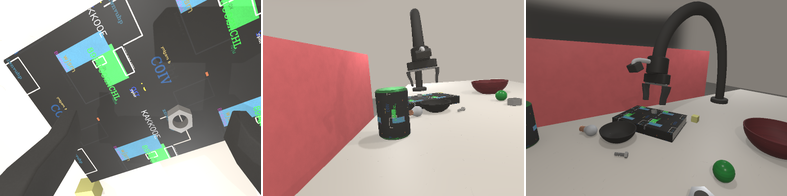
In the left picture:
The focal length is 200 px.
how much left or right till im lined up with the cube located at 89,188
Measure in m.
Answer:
left 0.064 m
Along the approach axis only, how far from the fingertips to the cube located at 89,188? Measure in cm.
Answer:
4.3 cm
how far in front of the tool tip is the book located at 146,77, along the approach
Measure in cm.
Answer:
5.3 cm
